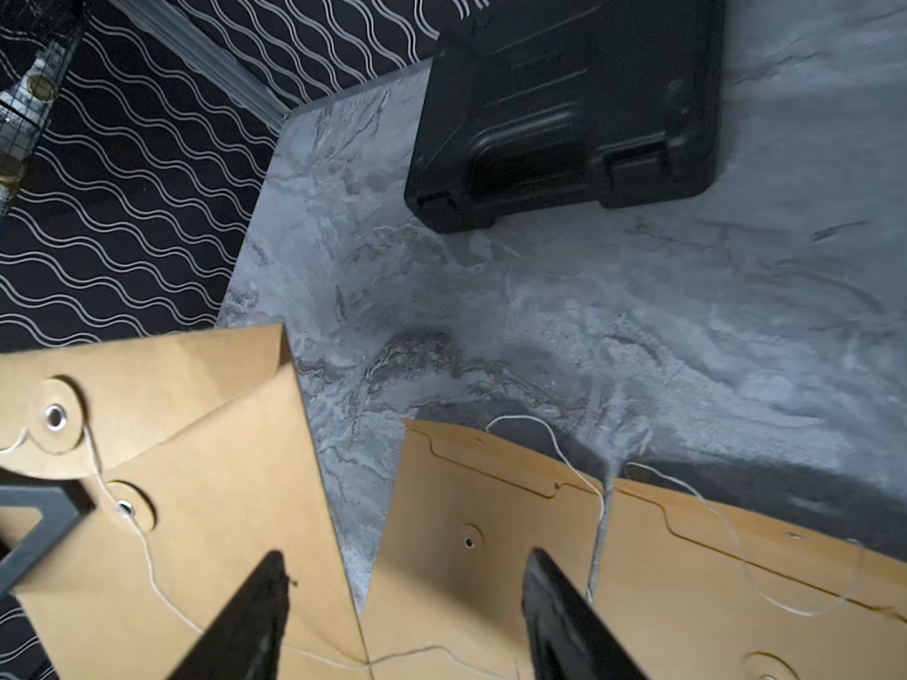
gripper tip distance to the black tool case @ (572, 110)	31.0 centimeters
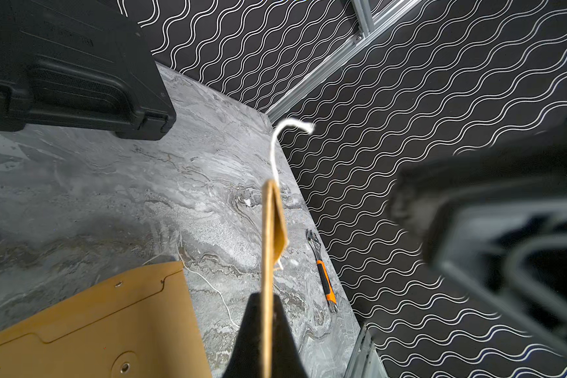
gripper tip distance to the black plastic tool case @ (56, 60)	29.9 centimeters
